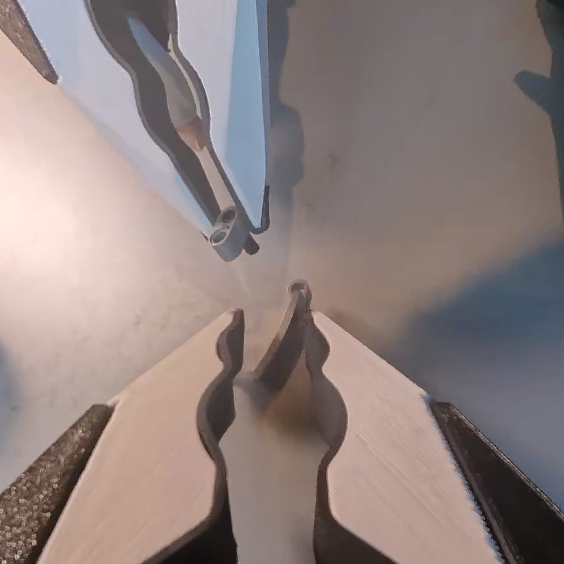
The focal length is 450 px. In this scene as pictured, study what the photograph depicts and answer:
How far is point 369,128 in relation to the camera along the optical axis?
20.2 centimetres

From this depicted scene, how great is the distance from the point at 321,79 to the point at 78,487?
0.20m

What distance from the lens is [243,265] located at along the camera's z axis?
7.48 inches

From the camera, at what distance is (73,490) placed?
0.07 metres

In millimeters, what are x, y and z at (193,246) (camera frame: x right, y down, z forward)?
(-38, -13, 200)

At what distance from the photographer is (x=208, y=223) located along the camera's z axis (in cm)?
14.7

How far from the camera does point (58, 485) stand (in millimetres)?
72

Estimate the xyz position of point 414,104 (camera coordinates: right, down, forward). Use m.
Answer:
(0.054, -0.069, 0.202)

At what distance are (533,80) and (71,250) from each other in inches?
8.07

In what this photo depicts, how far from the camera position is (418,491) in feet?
0.23

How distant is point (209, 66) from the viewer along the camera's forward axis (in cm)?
13.3

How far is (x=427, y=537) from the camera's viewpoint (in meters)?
0.06

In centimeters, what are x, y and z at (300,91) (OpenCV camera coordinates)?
(0.8, -8.0, 22.0)

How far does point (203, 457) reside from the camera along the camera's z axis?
78mm
